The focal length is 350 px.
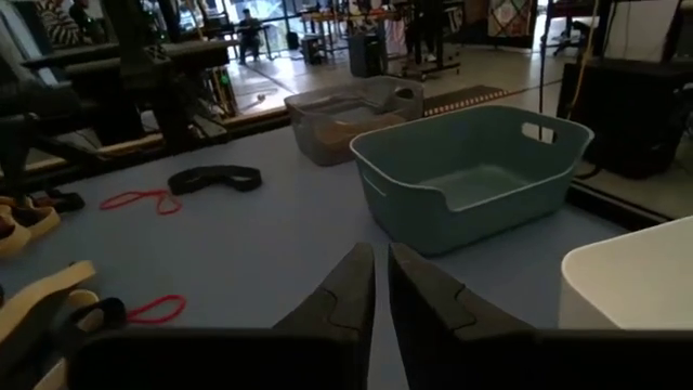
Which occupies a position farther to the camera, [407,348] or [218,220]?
[218,220]

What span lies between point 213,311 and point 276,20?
479.0cm

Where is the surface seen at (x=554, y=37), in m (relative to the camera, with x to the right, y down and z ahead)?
(2.849, -2.233, 4.873)

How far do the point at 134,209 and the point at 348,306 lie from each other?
490 millimetres

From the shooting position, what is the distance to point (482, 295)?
0.877ft

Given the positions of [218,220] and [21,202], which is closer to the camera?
[218,220]

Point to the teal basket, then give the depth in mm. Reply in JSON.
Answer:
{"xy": [476, 179], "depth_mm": 420}

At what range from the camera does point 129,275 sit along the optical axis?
33.8cm

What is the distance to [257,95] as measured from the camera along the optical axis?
11.900 ft

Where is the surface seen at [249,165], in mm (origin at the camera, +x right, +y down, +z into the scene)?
(-158, -50, 551)

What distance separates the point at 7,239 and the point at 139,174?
19.9 cm

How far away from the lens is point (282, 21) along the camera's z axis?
4451 mm

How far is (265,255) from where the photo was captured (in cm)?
34.3

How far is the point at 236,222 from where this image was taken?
1.323 feet

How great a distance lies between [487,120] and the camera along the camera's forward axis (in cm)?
41.7

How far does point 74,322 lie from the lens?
24.9cm

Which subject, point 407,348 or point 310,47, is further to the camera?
point 310,47

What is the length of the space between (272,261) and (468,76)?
446.6cm
